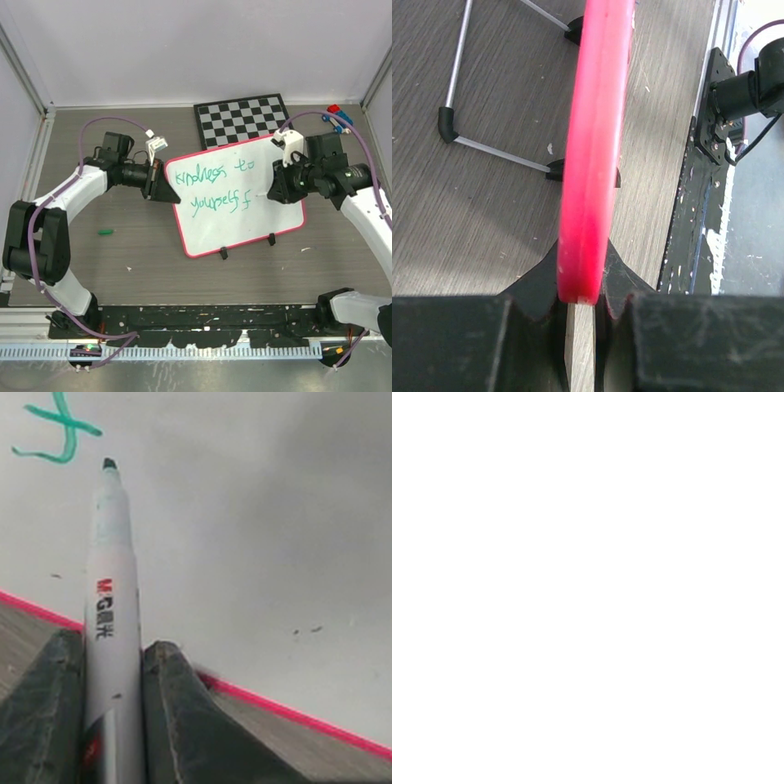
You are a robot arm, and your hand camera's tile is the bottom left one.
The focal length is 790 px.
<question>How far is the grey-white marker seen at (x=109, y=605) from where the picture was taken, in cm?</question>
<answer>Roughly 13.9 centimetres from the viewpoint.</answer>
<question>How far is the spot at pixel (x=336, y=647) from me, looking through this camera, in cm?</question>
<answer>The camera is 25.3 centimetres from the spot at pixel (x=336, y=647).</answer>
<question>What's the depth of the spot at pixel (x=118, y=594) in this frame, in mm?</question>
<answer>Roughly 142 millimetres.</answer>
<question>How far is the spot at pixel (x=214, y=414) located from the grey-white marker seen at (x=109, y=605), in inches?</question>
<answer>My estimate is 2.7 inches.</answer>
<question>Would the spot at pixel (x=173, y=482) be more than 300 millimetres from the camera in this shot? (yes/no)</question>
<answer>no</answer>
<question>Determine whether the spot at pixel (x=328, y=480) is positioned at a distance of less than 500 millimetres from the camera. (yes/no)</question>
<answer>yes</answer>
